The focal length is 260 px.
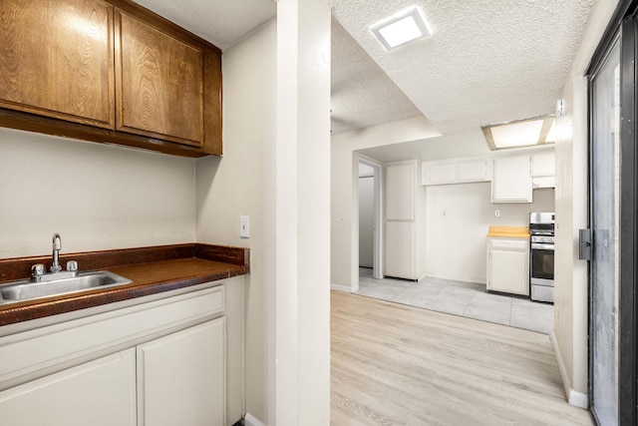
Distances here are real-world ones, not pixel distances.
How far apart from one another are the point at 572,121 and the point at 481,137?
189cm

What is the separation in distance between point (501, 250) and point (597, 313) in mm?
2687

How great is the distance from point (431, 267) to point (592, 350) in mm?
3545

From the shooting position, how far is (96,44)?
48.9 inches

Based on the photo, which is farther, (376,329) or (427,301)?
(427,301)

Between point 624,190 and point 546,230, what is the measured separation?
3.22m

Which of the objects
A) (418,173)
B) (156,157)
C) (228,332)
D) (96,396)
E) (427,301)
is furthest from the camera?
(418,173)

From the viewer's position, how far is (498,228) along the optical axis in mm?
4312

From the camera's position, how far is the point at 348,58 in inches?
84.4

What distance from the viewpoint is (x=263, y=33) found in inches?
56.9

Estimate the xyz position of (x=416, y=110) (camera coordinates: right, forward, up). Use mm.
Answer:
(1210, 3238, 1278)

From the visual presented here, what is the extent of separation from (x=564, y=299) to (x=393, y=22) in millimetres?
2234

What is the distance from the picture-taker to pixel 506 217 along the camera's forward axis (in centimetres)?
433

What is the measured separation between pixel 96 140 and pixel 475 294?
4.67 meters

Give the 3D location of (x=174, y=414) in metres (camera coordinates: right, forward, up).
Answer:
(-0.68, 1.22, -0.94)

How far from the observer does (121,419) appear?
1.07 metres

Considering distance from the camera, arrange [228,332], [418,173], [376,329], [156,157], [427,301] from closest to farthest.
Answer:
[228,332], [156,157], [376,329], [427,301], [418,173]

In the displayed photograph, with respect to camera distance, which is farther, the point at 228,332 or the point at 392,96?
the point at 392,96

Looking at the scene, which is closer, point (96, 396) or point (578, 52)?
point (96, 396)

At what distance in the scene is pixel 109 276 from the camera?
53.7 inches

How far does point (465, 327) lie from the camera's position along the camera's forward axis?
2771 mm

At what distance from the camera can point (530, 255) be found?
3.70m

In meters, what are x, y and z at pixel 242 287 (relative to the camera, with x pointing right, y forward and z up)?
(-0.44, 1.50, -0.43)
